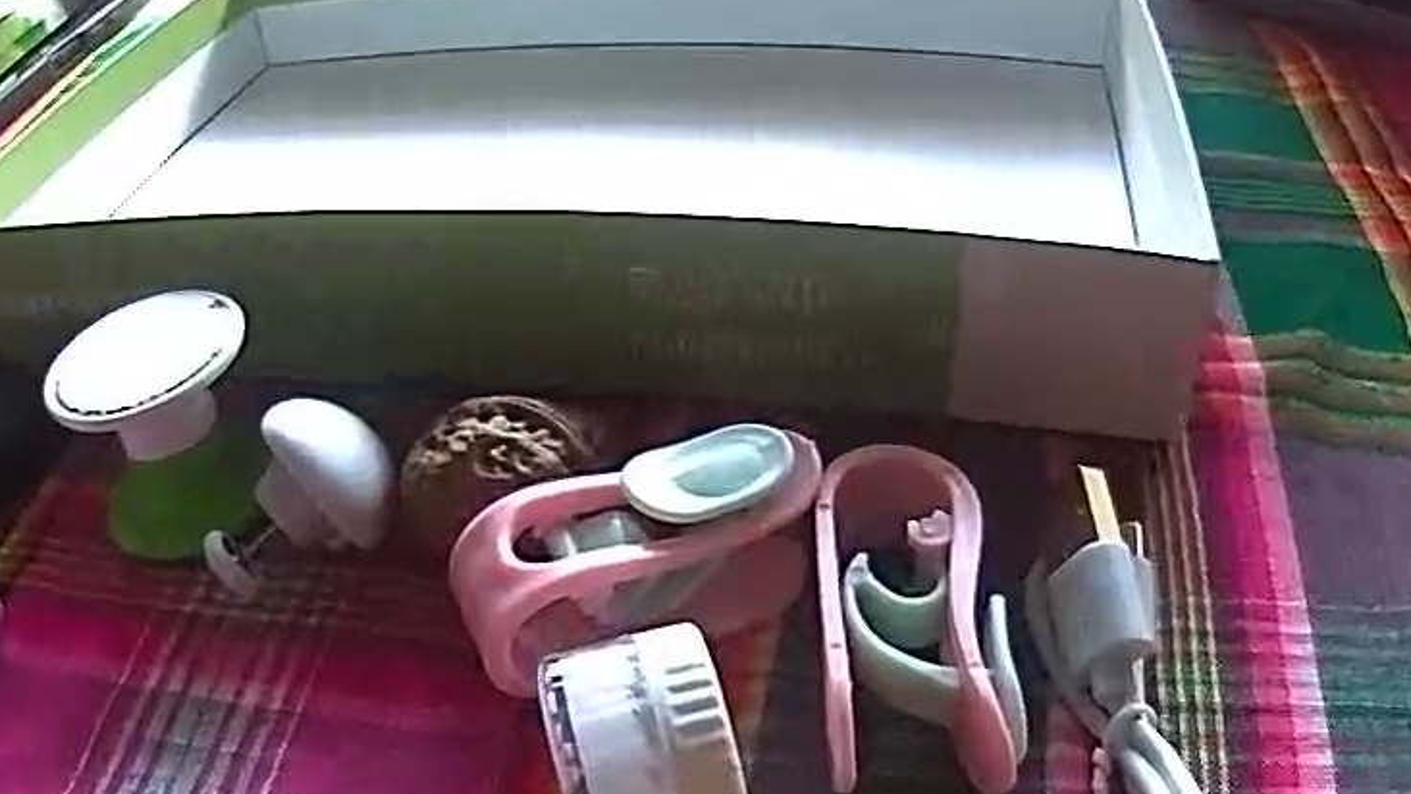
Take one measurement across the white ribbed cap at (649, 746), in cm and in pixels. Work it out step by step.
True span ≈ 2.0 cm
Endpoints: (555, 772), (730, 724)
Span in pixels = √((730 - 555)² + (772 - 724)²) = 181 px
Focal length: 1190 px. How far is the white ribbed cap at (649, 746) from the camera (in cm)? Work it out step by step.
Distance from the camera = focal length × true span / span in pixels = 1190 × 2.0 / 181 = 13.1 cm
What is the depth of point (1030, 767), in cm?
14.5
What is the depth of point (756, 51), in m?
0.28
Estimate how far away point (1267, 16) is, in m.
0.30
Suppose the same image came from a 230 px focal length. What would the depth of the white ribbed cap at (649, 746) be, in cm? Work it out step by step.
Distance from the camera = focal length × true span / span in pixels = 230 × 2.0 / 181 = 2.5 cm
